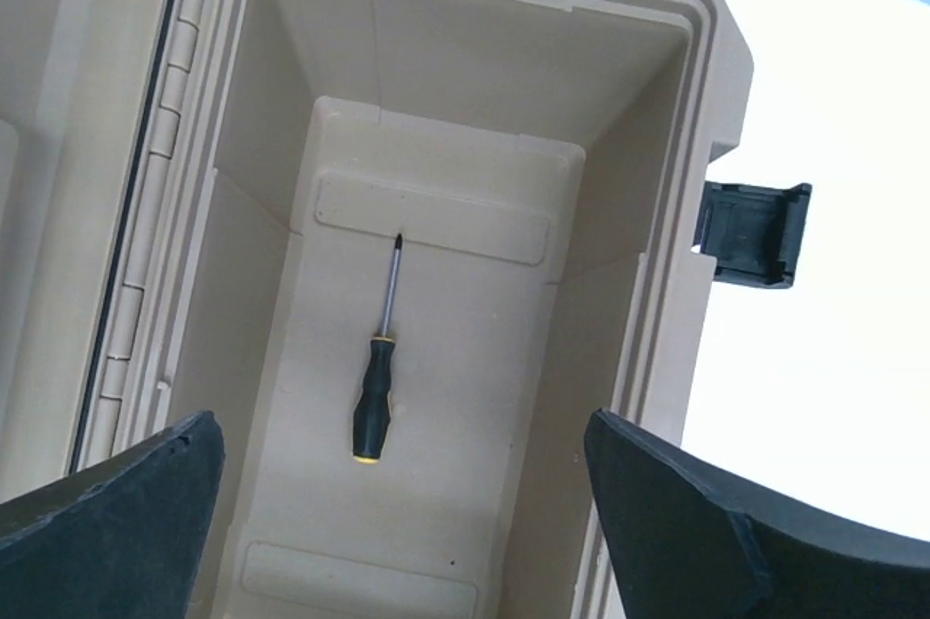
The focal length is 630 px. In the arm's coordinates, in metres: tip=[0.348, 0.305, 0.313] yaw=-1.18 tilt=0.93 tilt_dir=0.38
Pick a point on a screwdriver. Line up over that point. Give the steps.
Screwdriver: pixel (372, 417)
Spot straight below the gripper: (407, 391)
Error right in the image ≈ -0.023 m
Error up in the image ≈ -0.016 m
Image right, in the arm's axes = (cos(yaw), sin(yaw)) = (cos(-1.18), sin(-1.18)) = (0.381, -0.925)
Image up, in the arm's axes = (-sin(yaw), cos(yaw)) = (0.925, 0.381)
Move = error right × image right + error up × image up = -0.023 × (0.381, -0.925) + (-0.016) × (0.925, 0.381) = (-0.024, 0.015) m
Goal = tip + move = (0.348, 0.305) + (-0.024, 0.015) = (0.324, 0.320) m
Length of the move = √((-0.024)² + 0.015²) = 0.028 m
Lined up already (within 0.02 m)? 0.028 ≥ 0.02, so no
